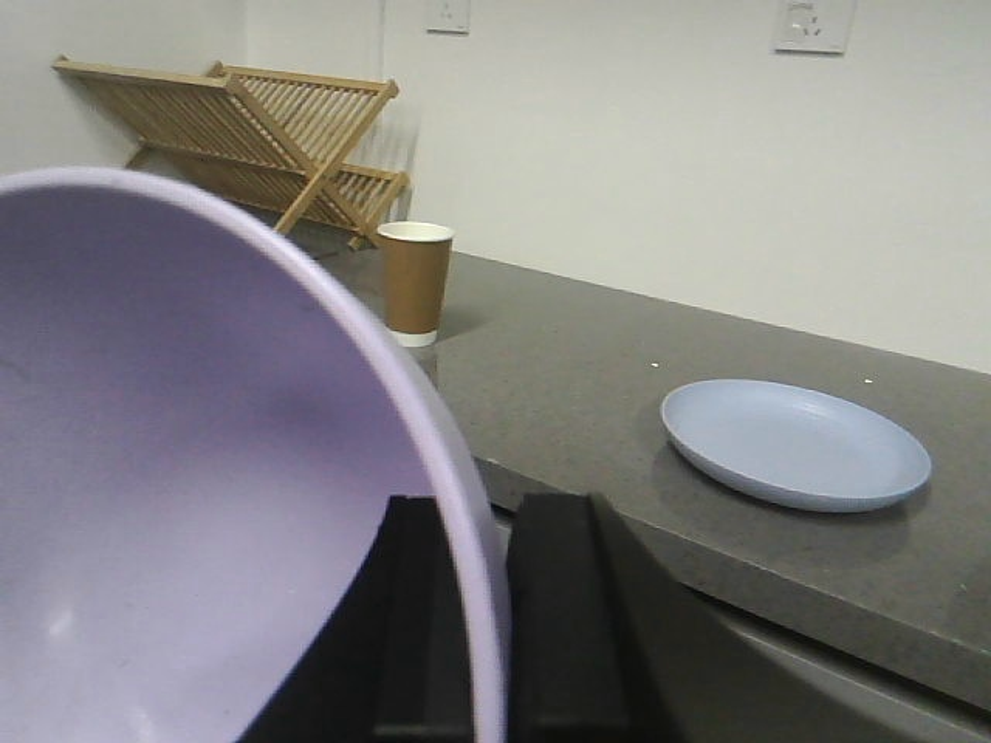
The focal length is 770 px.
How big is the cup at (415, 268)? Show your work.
Physical span ≈ 15.2 cm
Endpoints: (415, 222), (415, 345)
Span in the image = 345 - 222 = 123 px
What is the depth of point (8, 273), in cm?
13.0
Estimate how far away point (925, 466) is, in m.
0.64
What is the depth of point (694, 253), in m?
1.15
